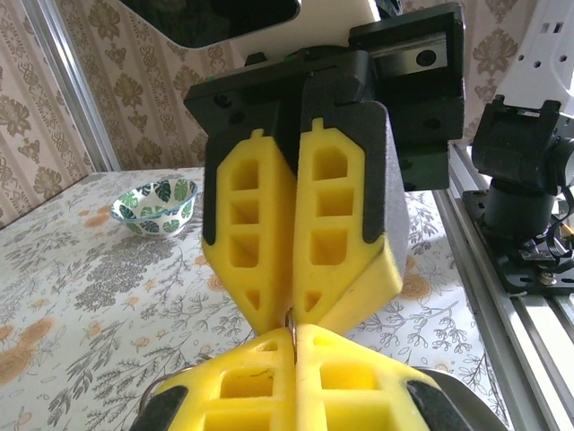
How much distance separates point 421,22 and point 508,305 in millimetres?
302

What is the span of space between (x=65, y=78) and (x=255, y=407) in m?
0.859

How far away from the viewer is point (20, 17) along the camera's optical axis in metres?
0.645

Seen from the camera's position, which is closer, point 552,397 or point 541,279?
point 552,397

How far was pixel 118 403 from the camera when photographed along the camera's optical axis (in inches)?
11.08

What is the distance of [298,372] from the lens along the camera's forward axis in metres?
0.068

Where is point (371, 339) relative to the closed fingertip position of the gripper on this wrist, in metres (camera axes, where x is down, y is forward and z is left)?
(0.074, 0.211, -0.070)

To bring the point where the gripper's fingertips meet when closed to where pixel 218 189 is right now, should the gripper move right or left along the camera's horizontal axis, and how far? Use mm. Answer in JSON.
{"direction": "left", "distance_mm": 25}

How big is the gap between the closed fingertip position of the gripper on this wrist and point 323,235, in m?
0.030

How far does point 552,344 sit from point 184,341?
12.47 inches

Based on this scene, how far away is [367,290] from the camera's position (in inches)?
3.75

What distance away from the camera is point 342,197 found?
3.84 inches

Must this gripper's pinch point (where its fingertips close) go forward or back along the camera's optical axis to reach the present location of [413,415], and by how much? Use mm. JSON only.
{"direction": "back", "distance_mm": 39}

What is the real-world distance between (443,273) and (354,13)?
316 millimetres

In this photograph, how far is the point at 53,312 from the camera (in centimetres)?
38.9

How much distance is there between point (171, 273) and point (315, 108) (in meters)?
0.369

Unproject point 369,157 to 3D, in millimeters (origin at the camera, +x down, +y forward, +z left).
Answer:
(-16, 94, -21)

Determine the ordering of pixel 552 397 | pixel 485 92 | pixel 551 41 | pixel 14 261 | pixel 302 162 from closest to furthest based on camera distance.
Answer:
pixel 302 162, pixel 552 397, pixel 551 41, pixel 14 261, pixel 485 92

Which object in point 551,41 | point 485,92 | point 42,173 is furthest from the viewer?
point 42,173

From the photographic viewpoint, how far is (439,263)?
38.0 cm

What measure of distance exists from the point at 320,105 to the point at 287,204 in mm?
32

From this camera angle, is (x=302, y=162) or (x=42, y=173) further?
(x=42, y=173)

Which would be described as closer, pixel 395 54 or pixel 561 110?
pixel 395 54

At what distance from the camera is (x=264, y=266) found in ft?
0.331

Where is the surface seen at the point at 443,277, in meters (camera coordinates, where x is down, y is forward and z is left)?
(0.063, 0.361, -0.159)

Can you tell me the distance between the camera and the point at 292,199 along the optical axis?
0.118 meters

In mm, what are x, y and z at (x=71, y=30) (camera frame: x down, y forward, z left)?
(-369, 690, 437)
